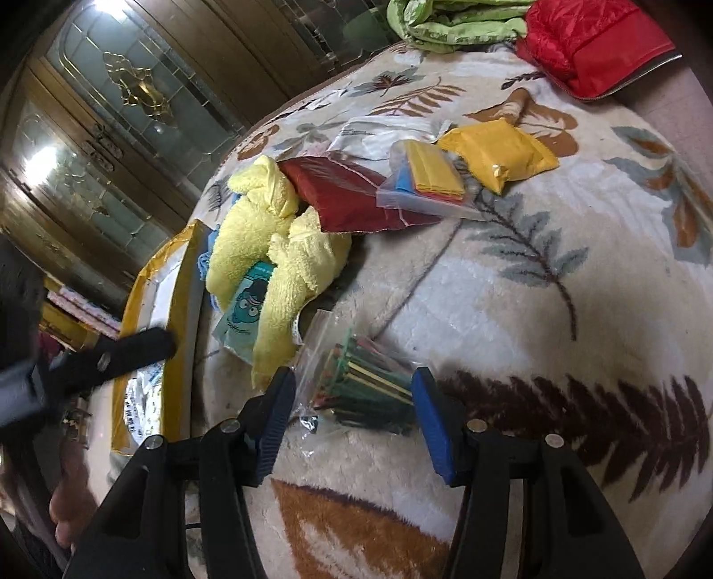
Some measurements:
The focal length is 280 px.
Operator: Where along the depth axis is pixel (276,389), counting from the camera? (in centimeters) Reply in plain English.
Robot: In camera coordinates, pixel (276,389) has a depth of 10.0 cm.
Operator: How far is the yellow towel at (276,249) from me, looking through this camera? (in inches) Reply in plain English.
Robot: The z-distance from the camera to the yellow towel at (276,249) is 6.7 in.
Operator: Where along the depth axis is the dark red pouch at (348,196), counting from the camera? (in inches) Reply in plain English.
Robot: The dark red pouch at (348,196) has a depth from the camera of 6.2 in.
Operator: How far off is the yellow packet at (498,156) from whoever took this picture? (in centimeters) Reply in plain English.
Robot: The estimated depth of the yellow packet at (498,156) from the camera is 14.9 cm.
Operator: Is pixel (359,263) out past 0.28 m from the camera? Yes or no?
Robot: No.
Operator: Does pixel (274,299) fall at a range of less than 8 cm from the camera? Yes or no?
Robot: No.
